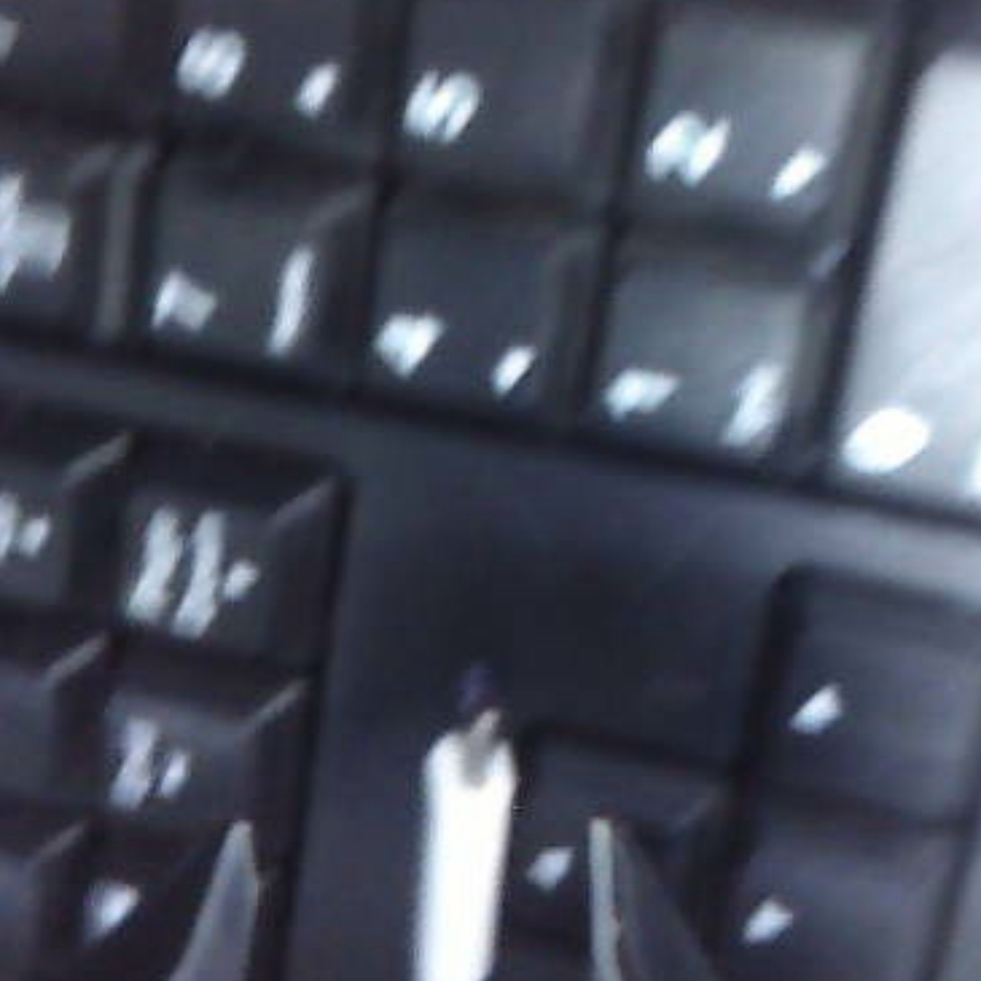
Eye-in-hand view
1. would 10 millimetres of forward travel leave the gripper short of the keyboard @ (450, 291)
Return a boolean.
true
